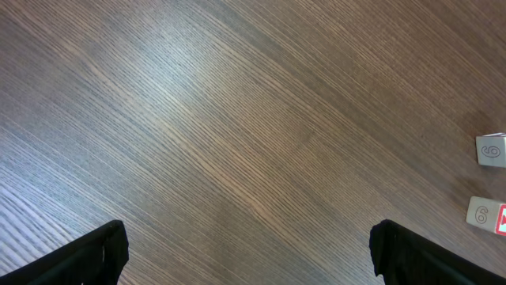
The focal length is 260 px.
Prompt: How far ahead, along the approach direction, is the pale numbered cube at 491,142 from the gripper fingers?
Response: 6.2 in

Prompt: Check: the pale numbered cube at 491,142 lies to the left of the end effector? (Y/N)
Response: N

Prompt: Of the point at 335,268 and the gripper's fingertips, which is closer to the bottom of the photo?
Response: the point at 335,268

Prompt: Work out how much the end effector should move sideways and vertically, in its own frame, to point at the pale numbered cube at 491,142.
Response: right: 9.4 in, then down: 1.6 in

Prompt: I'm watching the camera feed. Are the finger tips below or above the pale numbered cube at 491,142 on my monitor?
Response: below

